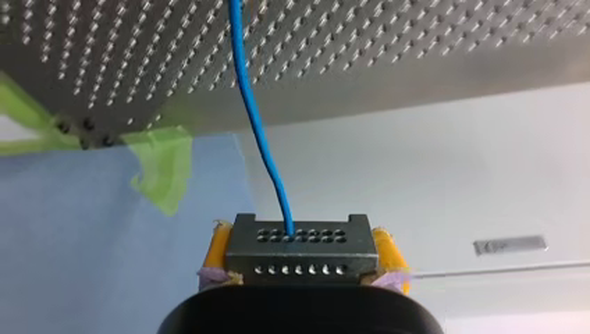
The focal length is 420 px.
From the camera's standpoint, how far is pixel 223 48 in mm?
331

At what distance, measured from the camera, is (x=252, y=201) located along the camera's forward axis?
63.1 centimetres

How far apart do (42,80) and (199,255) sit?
0.38 meters

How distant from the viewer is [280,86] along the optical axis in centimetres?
36.9

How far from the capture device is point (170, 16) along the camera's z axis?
0.31m

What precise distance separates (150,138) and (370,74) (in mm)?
227

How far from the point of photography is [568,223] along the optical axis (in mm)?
720

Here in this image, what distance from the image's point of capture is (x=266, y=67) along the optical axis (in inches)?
13.85

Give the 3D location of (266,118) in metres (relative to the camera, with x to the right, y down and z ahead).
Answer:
(-0.030, -0.058, 0.408)

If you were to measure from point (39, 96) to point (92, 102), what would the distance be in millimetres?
46

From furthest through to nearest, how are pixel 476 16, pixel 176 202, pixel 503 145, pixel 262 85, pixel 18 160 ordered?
pixel 503 145 > pixel 18 160 > pixel 176 202 > pixel 262 85 > pixel 476 16

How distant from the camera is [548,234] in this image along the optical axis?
2.373ft

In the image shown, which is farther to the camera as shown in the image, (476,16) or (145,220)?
(145,220)

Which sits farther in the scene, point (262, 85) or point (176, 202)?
point (176, 202)

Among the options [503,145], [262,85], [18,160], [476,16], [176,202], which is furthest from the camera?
[503,145]

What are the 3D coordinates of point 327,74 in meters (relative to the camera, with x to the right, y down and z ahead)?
(0.026, -0.088, 0.356)

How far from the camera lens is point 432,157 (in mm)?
709

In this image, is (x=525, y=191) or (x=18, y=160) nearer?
(x=18, y=160)

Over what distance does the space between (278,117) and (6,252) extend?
0.51 metres

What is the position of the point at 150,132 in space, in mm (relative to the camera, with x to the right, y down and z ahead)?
(-146, -46, 421)

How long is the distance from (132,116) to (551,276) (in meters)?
0.69

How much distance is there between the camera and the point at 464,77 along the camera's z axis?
35.9 centimetres

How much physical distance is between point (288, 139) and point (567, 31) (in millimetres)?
432
